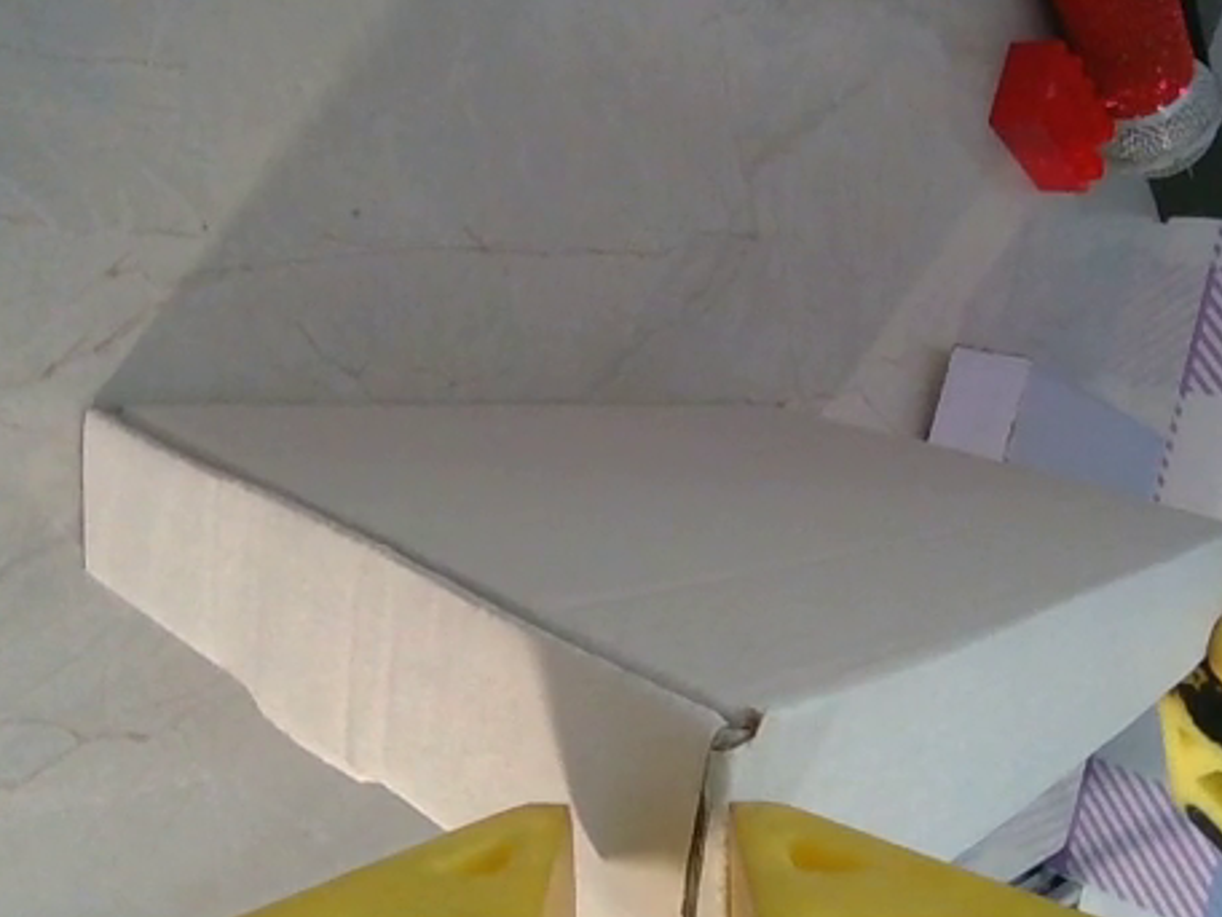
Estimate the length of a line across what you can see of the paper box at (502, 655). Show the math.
Physical span ≈ 15.6 cm
Endpoints: (88, 563), (1056, 780)
Span in pixels = sqrt((1056 - 88)^2 + (780 - 563)^2) = 992 px
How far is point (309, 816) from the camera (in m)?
0.218
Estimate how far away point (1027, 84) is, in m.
0.378
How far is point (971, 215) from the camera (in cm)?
38.8
